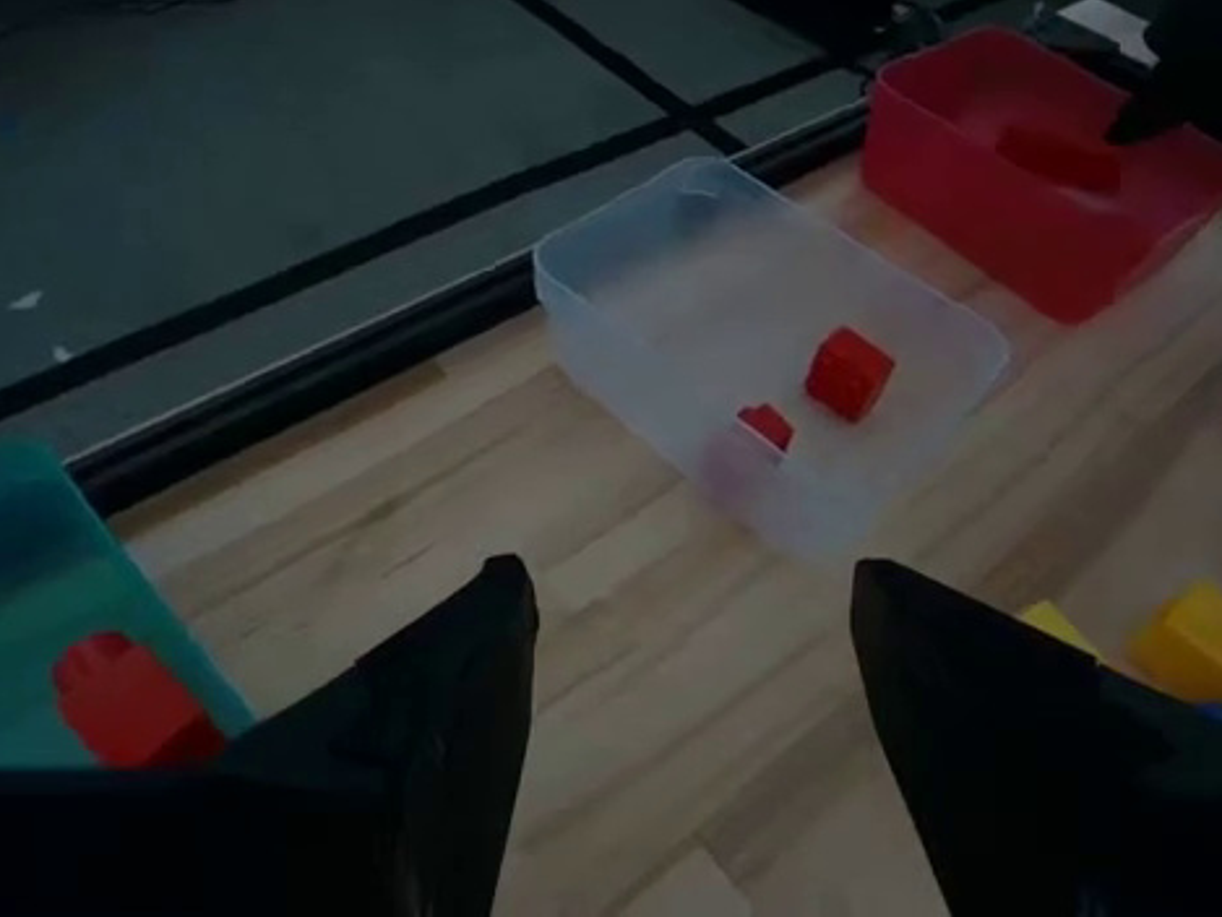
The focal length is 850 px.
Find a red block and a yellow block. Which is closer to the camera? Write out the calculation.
Red block: at (848, 373), depth ≈ 39.4 cm
Yellow block: at (1207, 652), depth ≈ 31.7 cm
Depths: 31.7 < 39.4
Closer to the camera: yellow block
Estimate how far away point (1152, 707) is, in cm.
6.7
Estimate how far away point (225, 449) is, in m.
0.374
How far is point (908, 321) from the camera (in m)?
0.392
